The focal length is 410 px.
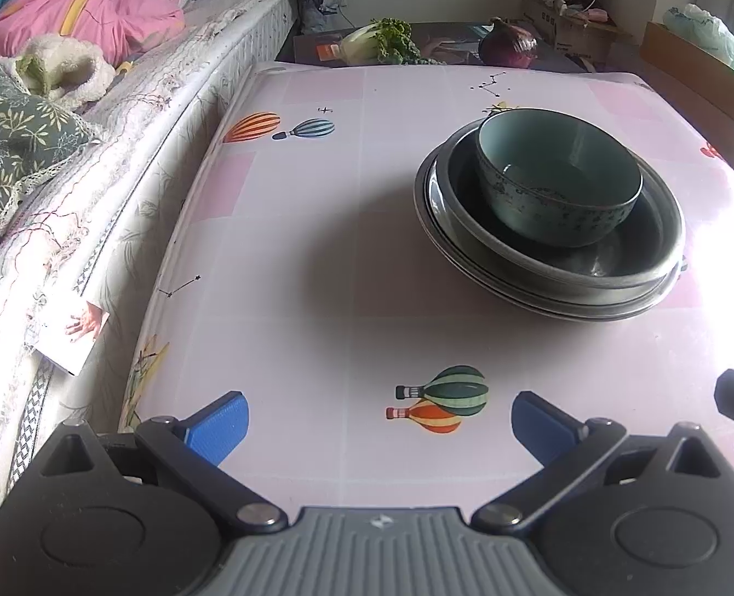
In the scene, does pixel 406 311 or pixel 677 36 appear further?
pixel 677 36

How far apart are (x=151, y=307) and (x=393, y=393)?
194mm

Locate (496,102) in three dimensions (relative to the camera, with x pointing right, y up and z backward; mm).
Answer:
(147, 226, -416)

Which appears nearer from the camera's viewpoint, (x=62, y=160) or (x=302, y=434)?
(x=302, y=434)

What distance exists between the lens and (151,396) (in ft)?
0.735

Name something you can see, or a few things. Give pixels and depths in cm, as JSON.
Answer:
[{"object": "pink table", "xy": [294, 266], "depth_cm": 27.8}, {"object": "purple onion", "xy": [508, 38], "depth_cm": 52.9}, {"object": "pale green bowl", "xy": [560, 183], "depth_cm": 27.0}, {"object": "cabbage", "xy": [376, 41], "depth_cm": 54.3}]

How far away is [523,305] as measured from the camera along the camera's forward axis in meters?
0.206

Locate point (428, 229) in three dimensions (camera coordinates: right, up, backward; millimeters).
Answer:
(36, 41, -239)

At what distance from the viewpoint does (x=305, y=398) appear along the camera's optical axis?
0.724 ft

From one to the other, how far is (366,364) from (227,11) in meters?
0.796

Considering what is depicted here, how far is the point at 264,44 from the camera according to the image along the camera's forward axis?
3.050ft

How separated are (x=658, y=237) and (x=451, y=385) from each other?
0.168 metres

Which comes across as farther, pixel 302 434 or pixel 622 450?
pixel 302 434

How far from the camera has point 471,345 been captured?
0.765ft

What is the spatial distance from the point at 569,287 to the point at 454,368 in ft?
0.258

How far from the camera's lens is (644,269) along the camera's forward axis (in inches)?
7.71

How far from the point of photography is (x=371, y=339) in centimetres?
24.0

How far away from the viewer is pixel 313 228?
0.300 metres
